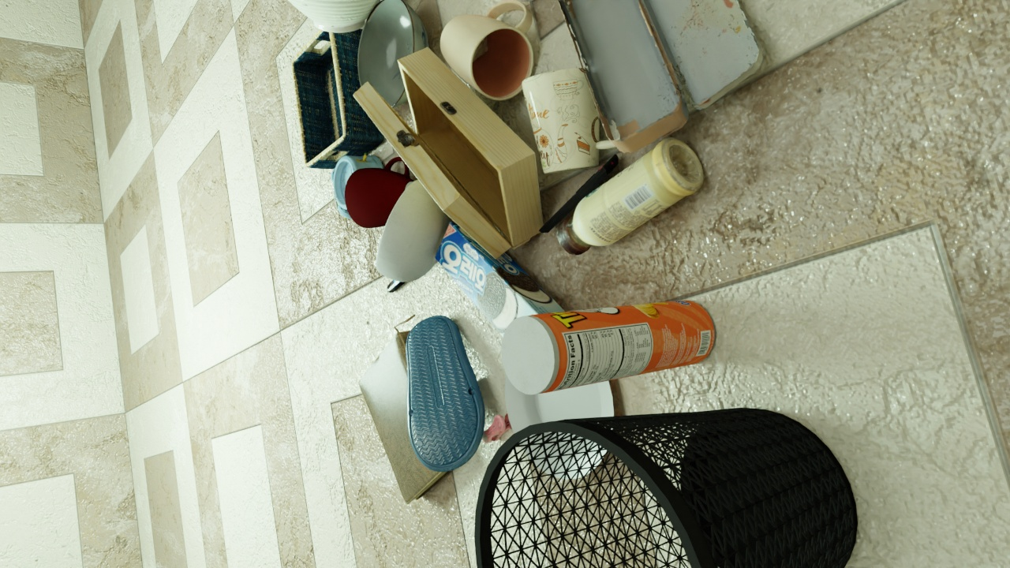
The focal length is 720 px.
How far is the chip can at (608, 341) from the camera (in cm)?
62.9
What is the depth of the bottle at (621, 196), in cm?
71.5
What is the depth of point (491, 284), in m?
0.815
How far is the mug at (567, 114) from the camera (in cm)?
75.2
